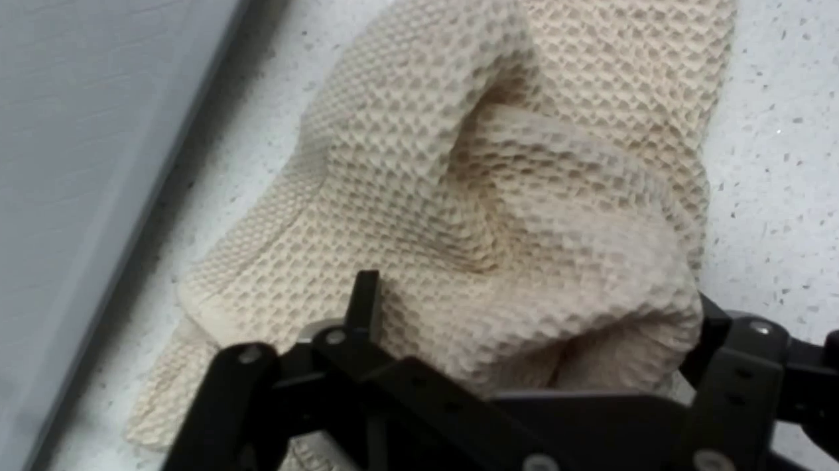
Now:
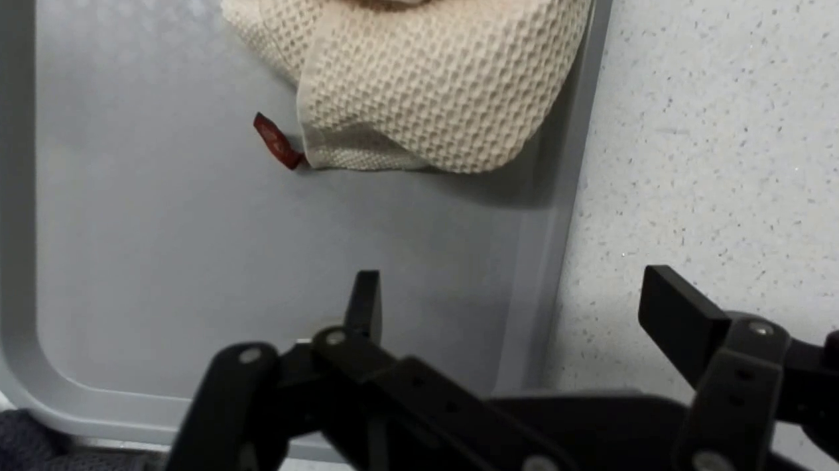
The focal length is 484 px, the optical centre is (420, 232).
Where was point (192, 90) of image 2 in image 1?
out of view
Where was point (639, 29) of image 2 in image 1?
[325, 56]
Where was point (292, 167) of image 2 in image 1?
out of view
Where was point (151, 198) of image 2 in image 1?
out of view
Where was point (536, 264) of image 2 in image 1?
[53, 342]
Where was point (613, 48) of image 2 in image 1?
[278, 68]
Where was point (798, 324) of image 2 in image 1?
out of view
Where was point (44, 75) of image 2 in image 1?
out of view
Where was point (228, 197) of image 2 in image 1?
out of view
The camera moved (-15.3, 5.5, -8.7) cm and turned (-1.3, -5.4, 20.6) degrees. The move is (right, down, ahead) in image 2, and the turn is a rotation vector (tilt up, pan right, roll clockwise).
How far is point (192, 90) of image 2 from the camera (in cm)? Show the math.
Match in image 1: out of view, so can't triangulate
Depth by eye ≈ 25.5 cm
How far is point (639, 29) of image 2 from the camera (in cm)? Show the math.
Match in image 1: (325, 56)
Lens distortion: small
Without the rotation = (325, 56) rotated by (1.3, 5.4, -20.6) degrees = (313, 84)
Parallax in x = 313 - 639 = -326 px
Pixels from centre = 313 - 420 = -107 px
Depth = (focal length * move right - pixels from centre * move ahead) / parallax = (484 * (-15.3) - (-107) * (-8.7)) / (-326) = (-7405.2 - 930.9) / (-326) = -8336.1 / (-326) = 25.6 cm
